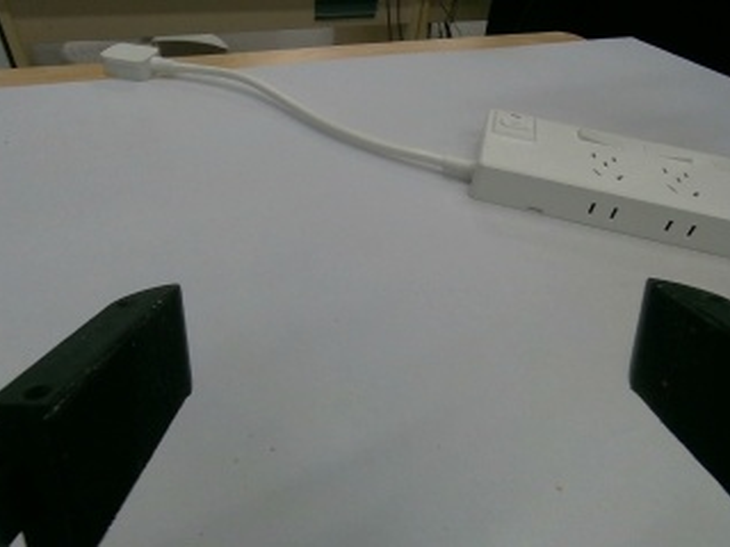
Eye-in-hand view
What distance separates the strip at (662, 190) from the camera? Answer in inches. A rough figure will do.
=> 11 inches
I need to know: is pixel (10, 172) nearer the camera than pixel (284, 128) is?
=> yes
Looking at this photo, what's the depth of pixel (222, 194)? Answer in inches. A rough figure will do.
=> 11 inches
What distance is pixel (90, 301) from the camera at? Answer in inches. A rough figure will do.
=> 8 inches
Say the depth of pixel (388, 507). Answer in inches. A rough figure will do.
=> 6 inches
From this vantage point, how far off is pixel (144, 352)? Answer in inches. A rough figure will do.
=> 3 inches
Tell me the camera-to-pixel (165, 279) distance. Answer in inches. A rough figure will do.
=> 9 inches
